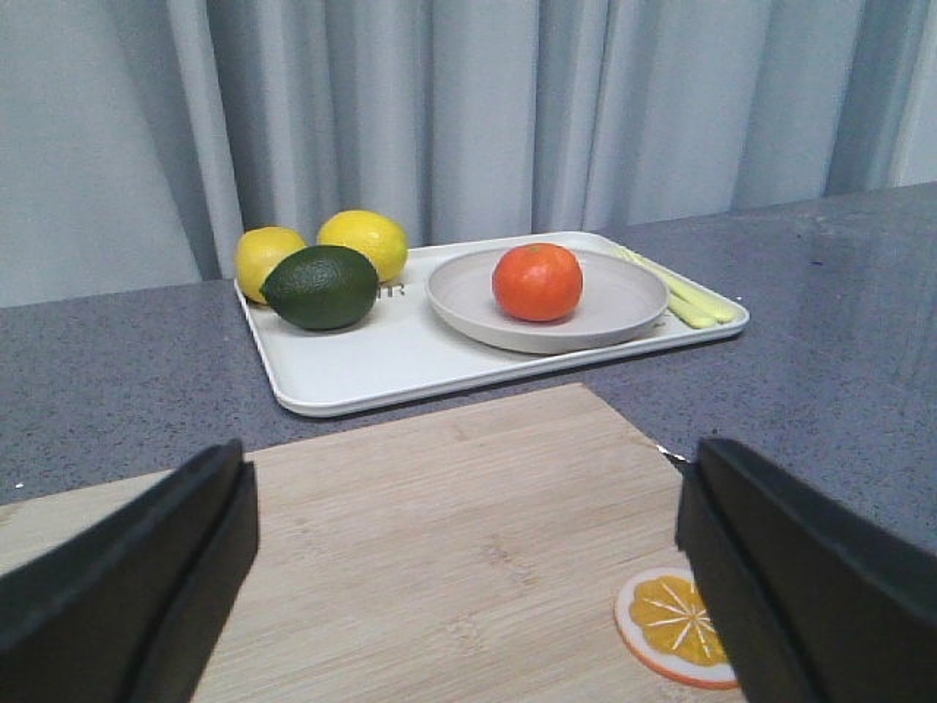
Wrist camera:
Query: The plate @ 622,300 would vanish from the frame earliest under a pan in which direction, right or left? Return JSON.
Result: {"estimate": "left"}
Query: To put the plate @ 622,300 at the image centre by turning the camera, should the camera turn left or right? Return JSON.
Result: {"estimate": "right"}
